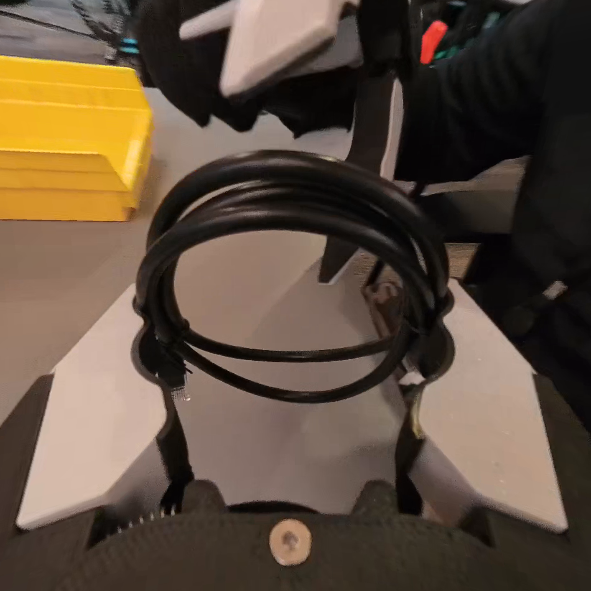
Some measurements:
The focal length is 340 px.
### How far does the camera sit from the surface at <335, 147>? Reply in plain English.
Roughly 5.8 inches.

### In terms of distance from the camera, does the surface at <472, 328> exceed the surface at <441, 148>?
No

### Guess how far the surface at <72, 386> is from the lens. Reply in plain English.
Its depth is about 3.1 inches.

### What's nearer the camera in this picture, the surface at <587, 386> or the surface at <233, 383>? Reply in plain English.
Closer: the surface at <233, 383>

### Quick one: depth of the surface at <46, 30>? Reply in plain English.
The camera is 98.7 inches from the surface at <46, 30>.

